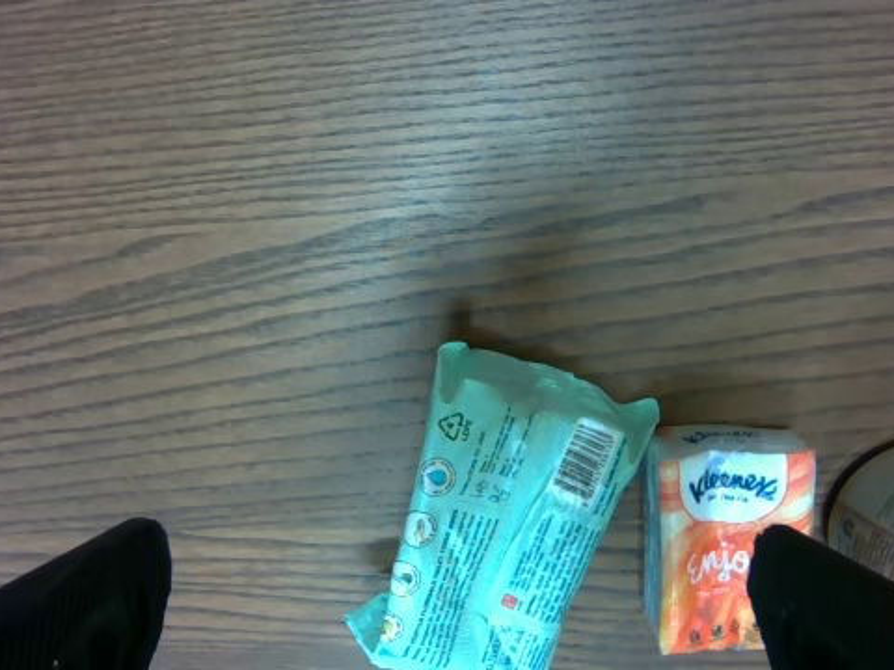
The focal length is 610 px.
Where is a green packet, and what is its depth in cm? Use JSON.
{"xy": [533, 443], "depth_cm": 20.4}
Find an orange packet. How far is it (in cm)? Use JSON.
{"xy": [732, 475], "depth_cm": 19.5}
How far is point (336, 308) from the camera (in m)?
0.220
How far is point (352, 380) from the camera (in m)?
0.225
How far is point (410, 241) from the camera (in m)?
0.212
